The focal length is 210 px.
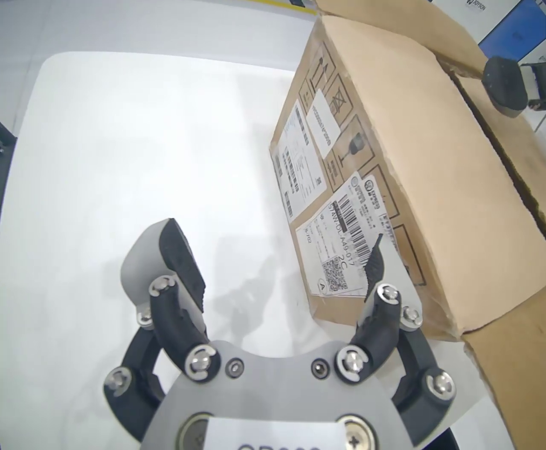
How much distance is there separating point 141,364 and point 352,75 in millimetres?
188

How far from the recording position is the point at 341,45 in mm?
140

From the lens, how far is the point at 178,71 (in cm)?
29.3

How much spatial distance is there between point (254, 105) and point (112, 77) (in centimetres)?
19.7

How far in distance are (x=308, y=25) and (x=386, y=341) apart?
2331 millimetres

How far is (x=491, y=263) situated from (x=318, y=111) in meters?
0.16

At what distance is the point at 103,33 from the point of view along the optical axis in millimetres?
1012

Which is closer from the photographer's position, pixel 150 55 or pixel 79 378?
pixel 79 378

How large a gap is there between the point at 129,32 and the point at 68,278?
1.60 metres

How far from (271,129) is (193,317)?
0.29 meters

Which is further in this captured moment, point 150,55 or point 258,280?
point 150,55

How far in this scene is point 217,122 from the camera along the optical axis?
0.925ft

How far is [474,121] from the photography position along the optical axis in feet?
0.51

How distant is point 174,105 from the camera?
27.0 cm

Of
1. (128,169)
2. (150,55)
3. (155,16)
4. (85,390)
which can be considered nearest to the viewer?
(85,390)

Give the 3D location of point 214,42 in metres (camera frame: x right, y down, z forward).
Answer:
(-0.407, -1.158, 1.231)

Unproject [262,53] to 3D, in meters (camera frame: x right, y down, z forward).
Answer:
(-0.107, -1.160, 1.327)

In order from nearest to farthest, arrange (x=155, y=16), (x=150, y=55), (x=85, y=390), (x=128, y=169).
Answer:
(x=85, y=390)
(x=128, y=169)
(x=150, y=55)
(x=155, y=16)

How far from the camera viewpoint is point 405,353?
0.257 ft

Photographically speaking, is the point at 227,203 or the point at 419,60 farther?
the point at 227,203

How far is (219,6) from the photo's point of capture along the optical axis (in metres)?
1.37

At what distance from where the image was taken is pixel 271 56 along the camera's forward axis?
133.8 centimetres

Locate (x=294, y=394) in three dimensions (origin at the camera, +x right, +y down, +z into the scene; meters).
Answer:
(0.004, 0.043, 0.050)
